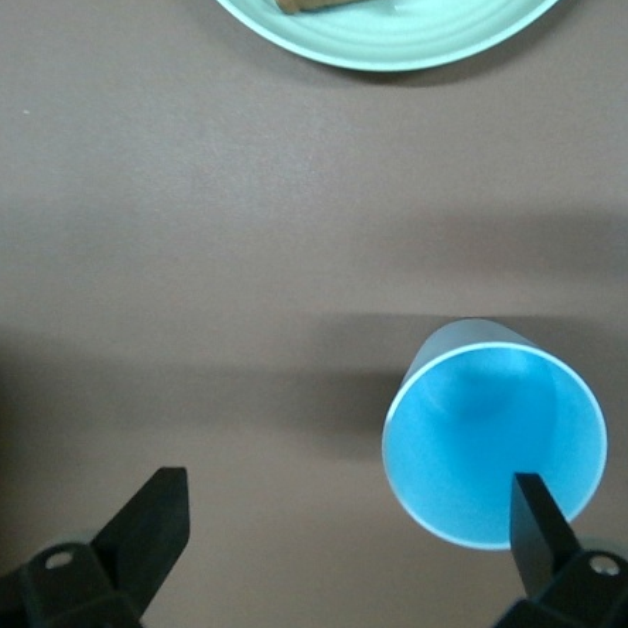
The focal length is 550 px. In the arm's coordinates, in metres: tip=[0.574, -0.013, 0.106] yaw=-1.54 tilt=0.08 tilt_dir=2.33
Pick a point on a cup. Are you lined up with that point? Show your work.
Cup: pixel (488, 408)
Spot straight below the gripper: (377, 387)
Offset right in the picture ≈ 0.055 m
Offset up in the picture ≈ -0.010 m
Picture right, in the arm's axes = (cos(yaw), sin(yaw)) = (cos(-1.54), sin(-1.54)) = (0.031, -1.000)
Picture up, in the arm's axes = (-sin(yaw), cos(yaw)) = (1.000, 0.031)
Move = offset right × picture right + offset up × picture up = 0.055 × (0.031, -1.000) + (-0.010) × (1.000, 0.031) = (-0.008, -0.055) m
Target = tip + move = (0.574, -0.013) + (-0.008, -0.055) = (0.566, -0.068) m
Distance to move = √((-0.008)² + (-0.055)²) = 0.056 m
Lined up (within 0.02 m)? 0.056 ≥ 0.02, so no
